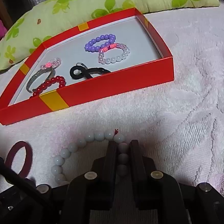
How far off is the surface at [62, 168] from whoever took this picture? I need it in inches.
Approx. 5.2 inches.
Do you think the surface at [49, 70] or the surface at [211, 58] is closer to the camera?
The surface at [211, 58].
What's the distance to the surface at [49, 167] from the camera position? I need it in inches.
Approx. 5.4 inches.
Answer this for the image: the surface at [217, 26] closer to the camera than the surface at [158, 133]? Answer yes or no.
No.
